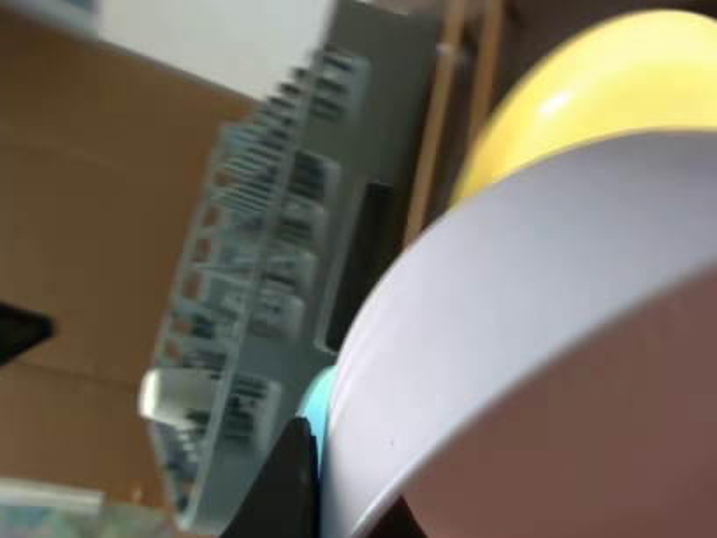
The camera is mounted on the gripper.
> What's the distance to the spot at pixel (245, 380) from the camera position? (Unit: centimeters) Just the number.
45.3
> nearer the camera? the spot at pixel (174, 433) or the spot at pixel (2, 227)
spot at pixel (174, 433)
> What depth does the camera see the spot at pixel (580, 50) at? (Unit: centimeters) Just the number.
29.8
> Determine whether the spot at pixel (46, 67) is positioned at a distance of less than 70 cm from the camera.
no
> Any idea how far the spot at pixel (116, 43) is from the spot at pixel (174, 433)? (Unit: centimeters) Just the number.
74.6
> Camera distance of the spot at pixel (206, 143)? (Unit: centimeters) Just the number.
109.5
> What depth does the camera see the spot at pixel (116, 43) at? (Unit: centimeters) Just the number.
102.2
